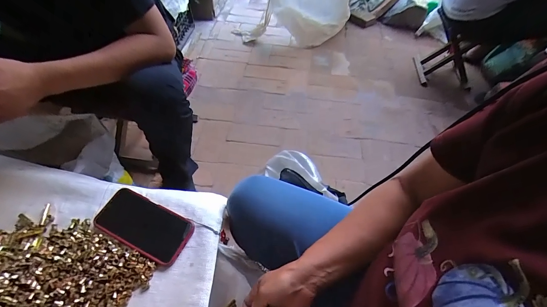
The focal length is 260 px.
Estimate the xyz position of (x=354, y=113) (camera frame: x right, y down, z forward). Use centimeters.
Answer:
(38.1, -18.9, 124.2)

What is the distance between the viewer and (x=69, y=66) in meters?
0.47

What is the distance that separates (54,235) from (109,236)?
88mm

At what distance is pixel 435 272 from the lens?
217 mm

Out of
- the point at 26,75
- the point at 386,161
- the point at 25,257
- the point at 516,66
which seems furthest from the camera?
the point at 516,66

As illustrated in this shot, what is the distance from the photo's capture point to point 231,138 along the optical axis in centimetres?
112.2

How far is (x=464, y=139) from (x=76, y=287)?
0.53m

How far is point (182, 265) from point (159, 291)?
4.8 cm

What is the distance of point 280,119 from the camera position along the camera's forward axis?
1205 mm

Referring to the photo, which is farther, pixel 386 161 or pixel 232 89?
pixel 232 89

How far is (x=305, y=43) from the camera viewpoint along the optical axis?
1.55 meters

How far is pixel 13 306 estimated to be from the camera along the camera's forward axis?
0.35 metres

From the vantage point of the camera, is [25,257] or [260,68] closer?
[25,257]

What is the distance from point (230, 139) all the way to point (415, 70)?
42.09 inches

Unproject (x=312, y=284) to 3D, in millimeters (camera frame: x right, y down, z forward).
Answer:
(57, 191, 383)

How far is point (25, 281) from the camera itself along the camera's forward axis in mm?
371

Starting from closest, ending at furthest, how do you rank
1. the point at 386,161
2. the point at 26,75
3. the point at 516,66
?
1. the point at 26,75
2. the point at 386,161
3. the point at 516,66

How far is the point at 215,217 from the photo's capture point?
0.47 m

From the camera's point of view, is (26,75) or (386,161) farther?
(386,161)

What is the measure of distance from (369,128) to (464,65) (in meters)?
0.66

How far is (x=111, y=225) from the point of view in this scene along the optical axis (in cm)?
45.5

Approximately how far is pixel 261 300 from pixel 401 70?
141.7cm

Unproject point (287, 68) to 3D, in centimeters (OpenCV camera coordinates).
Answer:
(7.4, -46.5, 143.5)
